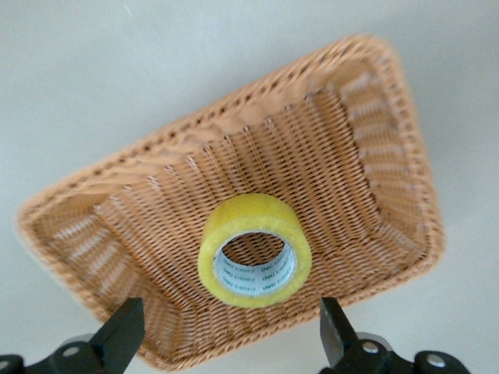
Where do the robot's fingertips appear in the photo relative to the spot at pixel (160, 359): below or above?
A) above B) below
A) above
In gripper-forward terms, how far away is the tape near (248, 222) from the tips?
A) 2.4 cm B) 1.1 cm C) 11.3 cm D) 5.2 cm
C) 11.3 cm
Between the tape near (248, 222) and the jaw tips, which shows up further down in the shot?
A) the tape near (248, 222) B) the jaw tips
B) the jaw tips
